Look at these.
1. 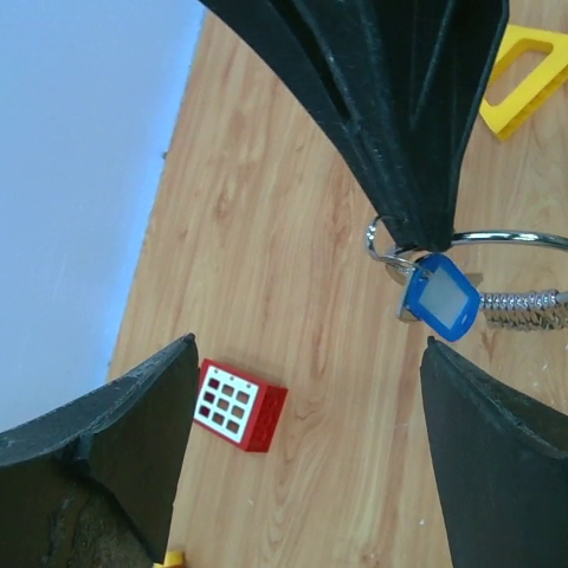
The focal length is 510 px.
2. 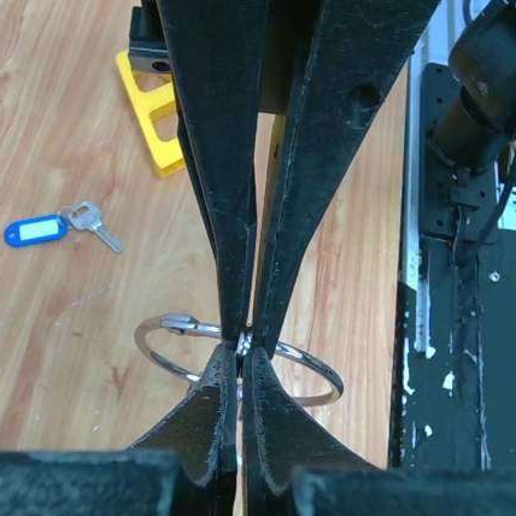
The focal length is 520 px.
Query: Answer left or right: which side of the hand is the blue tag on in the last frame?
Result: Left.
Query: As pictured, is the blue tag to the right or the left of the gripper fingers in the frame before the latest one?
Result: Right.
